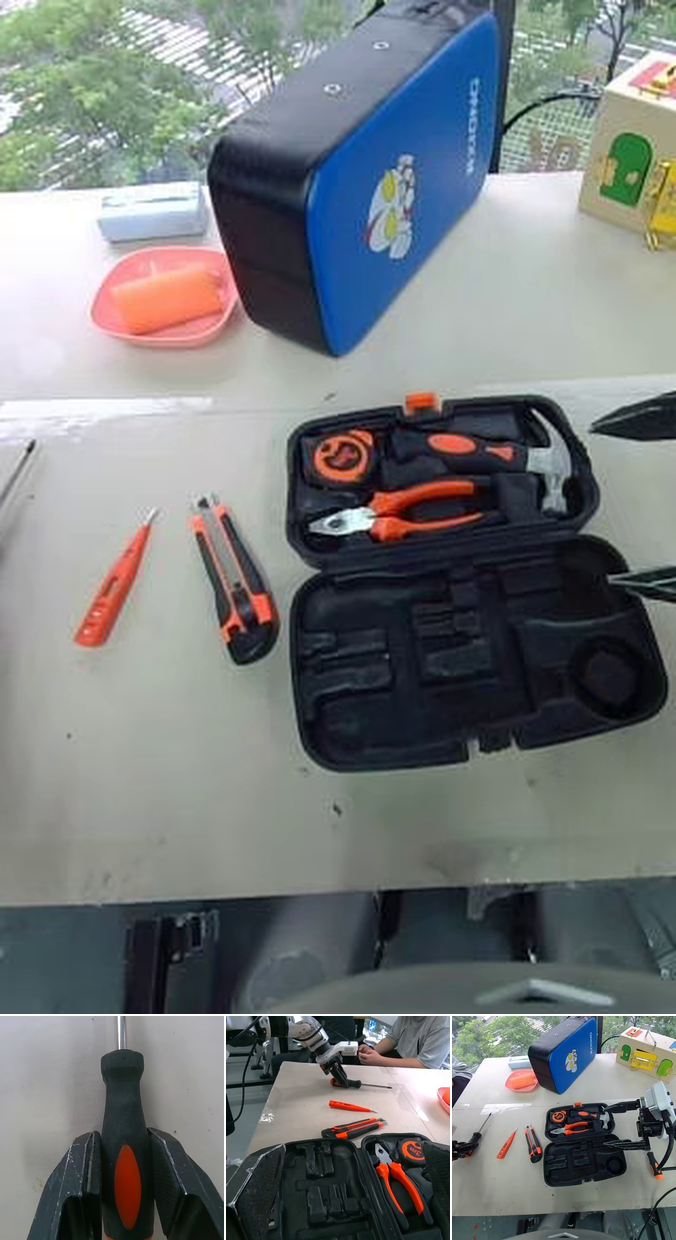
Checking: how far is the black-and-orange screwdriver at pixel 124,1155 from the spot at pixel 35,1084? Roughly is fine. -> 0.06 m
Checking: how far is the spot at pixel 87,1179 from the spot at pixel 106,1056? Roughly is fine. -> Best guess: 0.06 m.
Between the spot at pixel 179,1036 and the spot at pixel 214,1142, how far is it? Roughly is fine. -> They're about 0.06 m apart.
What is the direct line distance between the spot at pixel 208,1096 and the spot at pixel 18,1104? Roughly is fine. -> Approximately 0.10 m.
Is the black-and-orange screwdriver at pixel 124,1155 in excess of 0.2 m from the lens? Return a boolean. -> False
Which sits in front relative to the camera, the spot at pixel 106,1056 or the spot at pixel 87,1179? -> The closer one is the spot at pixel 87,1179.
